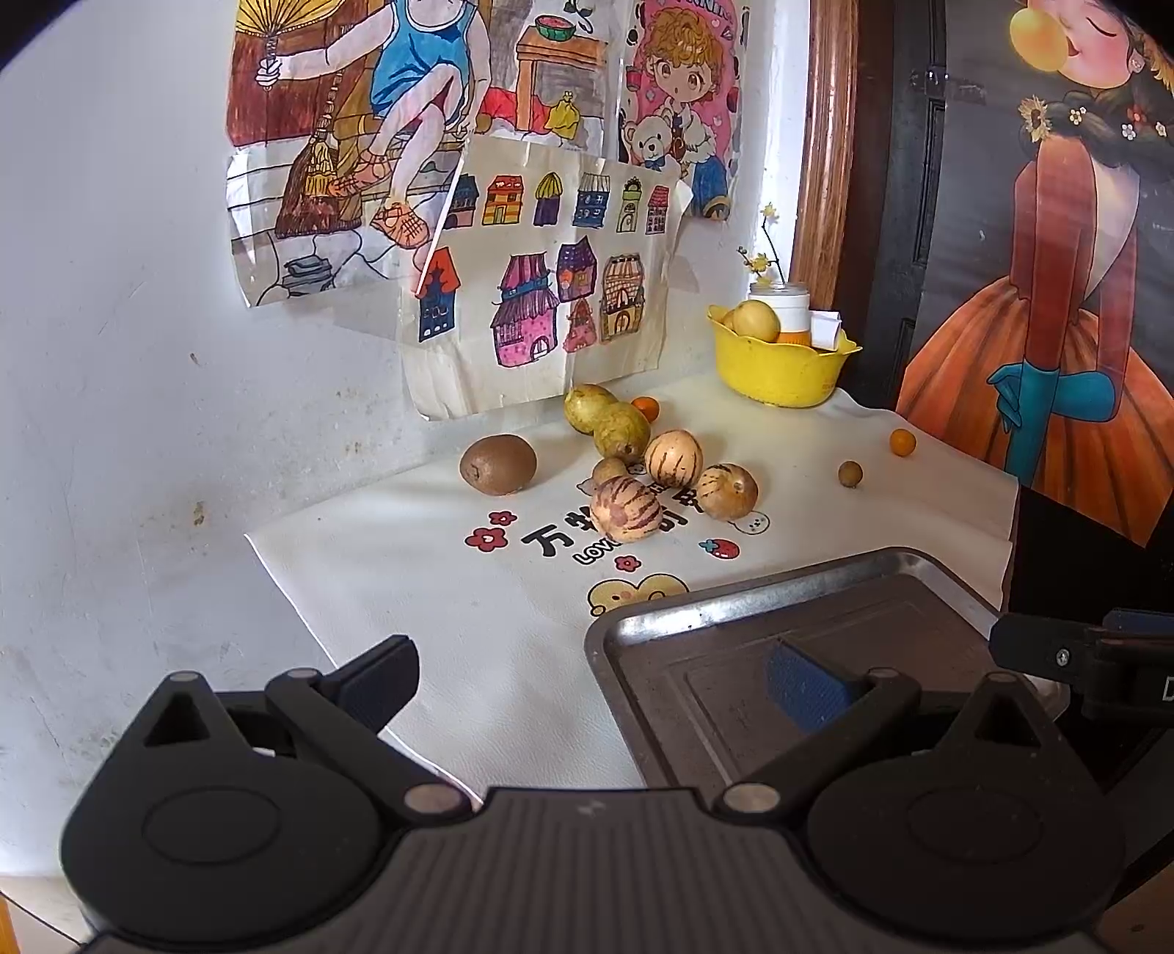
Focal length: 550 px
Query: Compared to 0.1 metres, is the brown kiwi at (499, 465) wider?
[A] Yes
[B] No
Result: [B] No
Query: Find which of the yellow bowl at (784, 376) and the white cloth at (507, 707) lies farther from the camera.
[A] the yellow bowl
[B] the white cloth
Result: [A] the yellow bowl
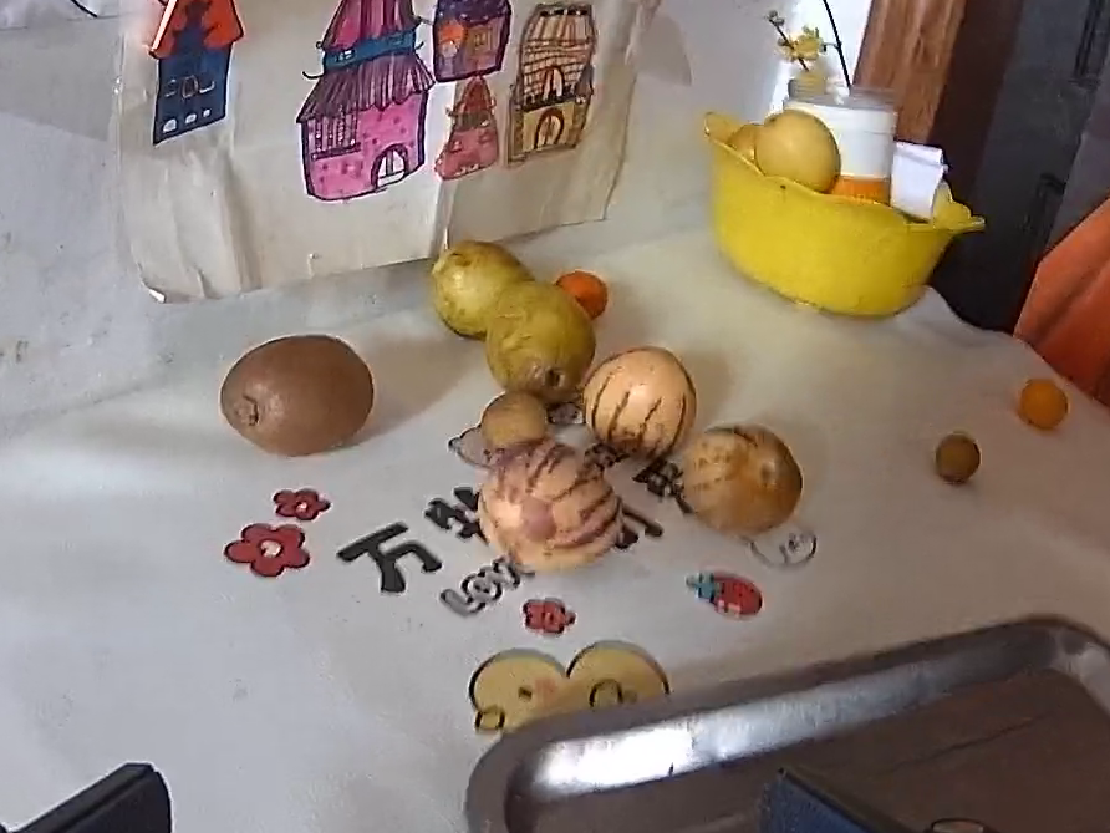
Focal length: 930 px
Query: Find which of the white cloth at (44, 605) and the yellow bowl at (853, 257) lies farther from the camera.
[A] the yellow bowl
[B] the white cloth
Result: [A] the yellow bowl
